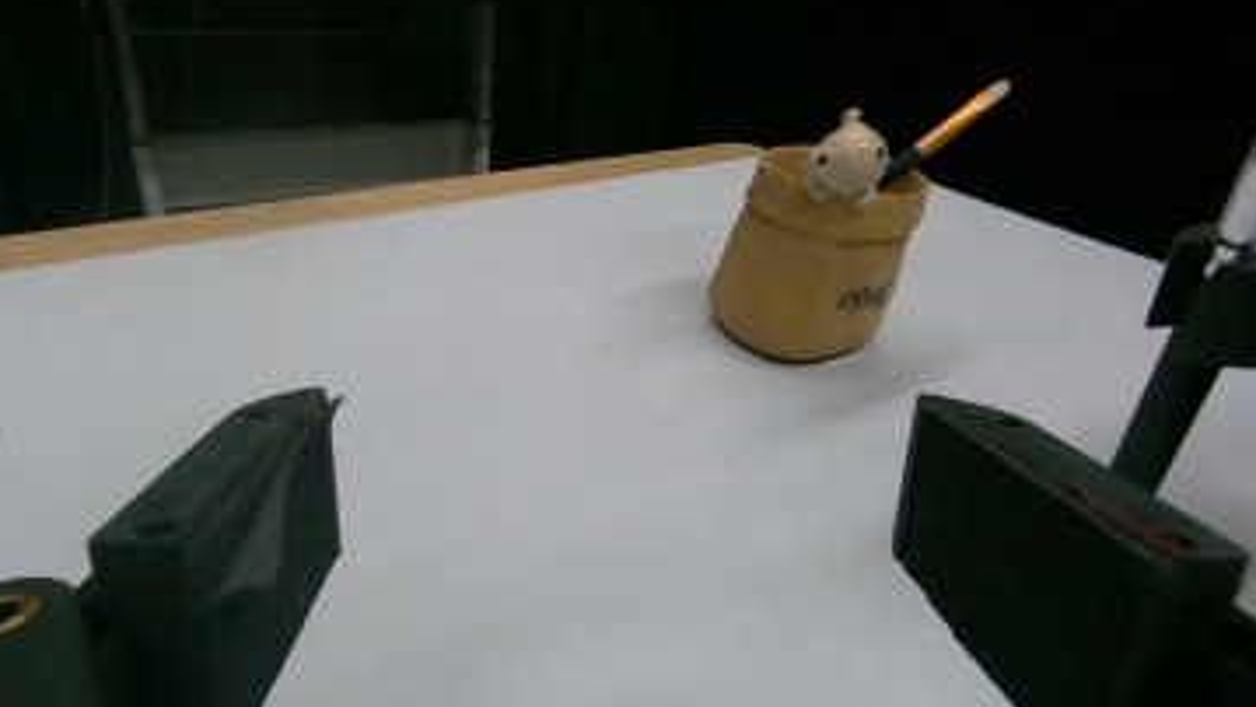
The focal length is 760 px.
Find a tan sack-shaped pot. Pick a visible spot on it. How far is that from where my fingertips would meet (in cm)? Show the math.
Where the fingertips would meet: at (607, 450), depth ≈ 11.4 cm
Tan sack-shaped pot: at (820, 264), depth ≈ 31.7 cm
Ahead = object depth - fingertip depth = 31.7 - 11.4 = 20.3 cm
Right of the fingertips ≈ 10.6 cm
Down from the fingertips ≈ -6.4 cm
Total distance = √(ahead² + right² + down²) = √(20.3² + 10.6² + (-6.4)²) = 23.8 cm
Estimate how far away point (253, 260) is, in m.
0.39
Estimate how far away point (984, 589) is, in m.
0.08
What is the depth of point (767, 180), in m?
0.32
